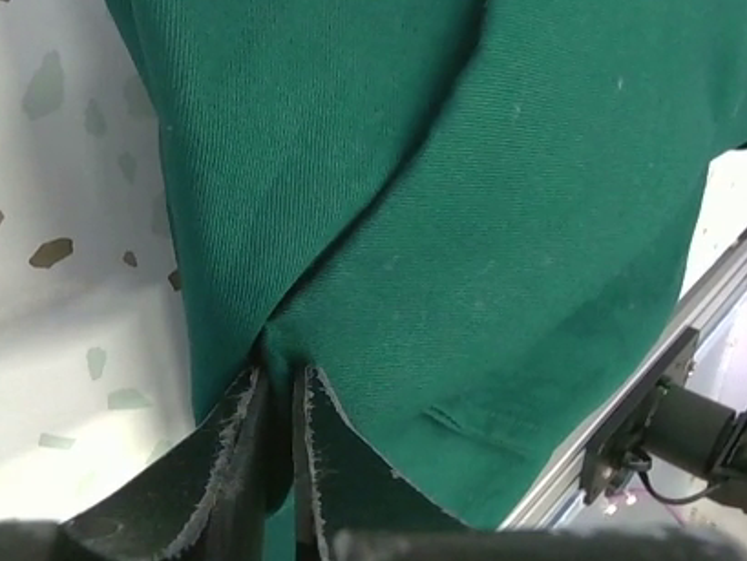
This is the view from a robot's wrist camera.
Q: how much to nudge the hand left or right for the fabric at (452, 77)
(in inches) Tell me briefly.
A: I'd say 1.4 inches to the right.
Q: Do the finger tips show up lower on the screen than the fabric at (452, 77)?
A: Yes.
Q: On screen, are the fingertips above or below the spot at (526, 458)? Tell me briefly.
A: In the camera image, the fingertips are above the spot at (526, 458).
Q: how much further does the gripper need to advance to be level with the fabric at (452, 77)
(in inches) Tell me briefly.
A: Estimated 1.9 inches.
